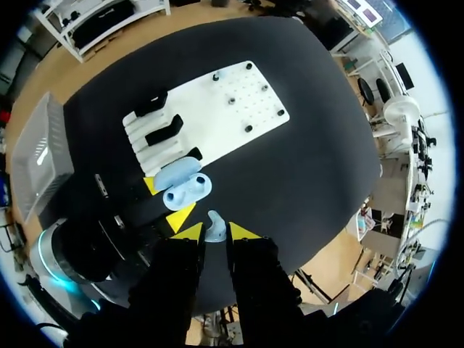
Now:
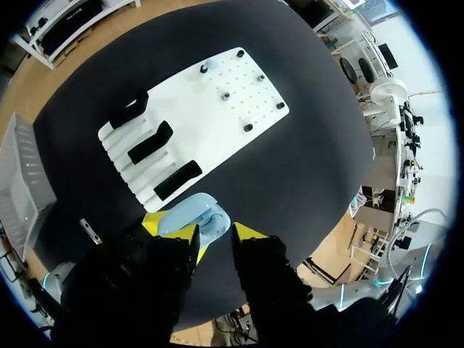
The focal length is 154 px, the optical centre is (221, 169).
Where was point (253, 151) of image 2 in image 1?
[252, 149]
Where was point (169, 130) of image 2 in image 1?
[180, 122]
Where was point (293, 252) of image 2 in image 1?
[287, 258]
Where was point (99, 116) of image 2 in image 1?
[125, 106]
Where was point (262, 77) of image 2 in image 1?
[266, 87]
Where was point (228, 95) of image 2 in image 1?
[233, 100]
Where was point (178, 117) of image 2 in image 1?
[190, 114]
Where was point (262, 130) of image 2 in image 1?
[262, 133]
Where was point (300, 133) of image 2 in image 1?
[299, 139]
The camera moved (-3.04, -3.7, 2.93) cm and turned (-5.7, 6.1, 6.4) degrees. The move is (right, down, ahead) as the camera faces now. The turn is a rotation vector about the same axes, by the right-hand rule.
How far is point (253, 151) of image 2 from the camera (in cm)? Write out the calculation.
Match in image 1: (252, 149)
Lens distortion: small
Corrected for the turn = (252, 149) rotated by (5.7, -6.1, -6.4) degrees = (232, 131)
Shift in x = 232 - 253 = -21 px
Pixels from centre = 232 - 221 = 11 px
Depth = (focal length × move right - pixels from centre × move ahead) / shift = (154 × (-3.04) - 11 × 2.93) / (-21) = (-468.16 - 32.23) / (-21) = -500.39 / (-21) = 23.8 cm
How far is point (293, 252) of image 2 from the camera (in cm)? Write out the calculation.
Match in image 1: (287, 258)
Lens distortion: too large to triangulate
Depth ≈ 28.6 cm
